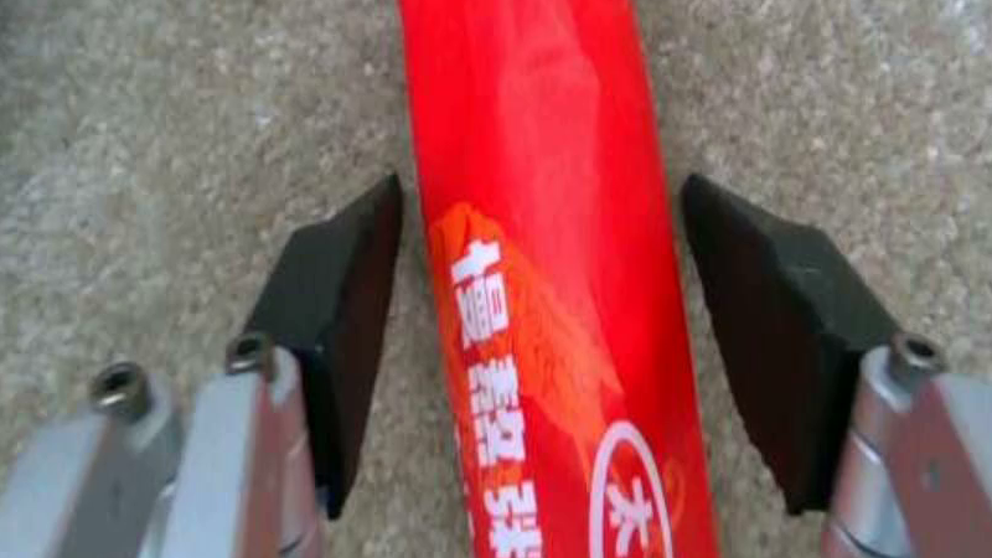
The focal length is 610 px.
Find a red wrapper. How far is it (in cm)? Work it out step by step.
Location: (537, 145)
Opposite edges: (429, 230), (664, 198)
Size in pixels = √((664 − 429)² + (230 − 198)²) = 237 px
Physical size ≈ 4.3 cm
Distance from the camera = focal length × physical size / size in pixels = 610 × 4.3 / 237 = 11.1 cm
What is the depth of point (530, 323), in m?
0.101
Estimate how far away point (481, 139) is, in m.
0.108
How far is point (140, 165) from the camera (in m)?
0.141
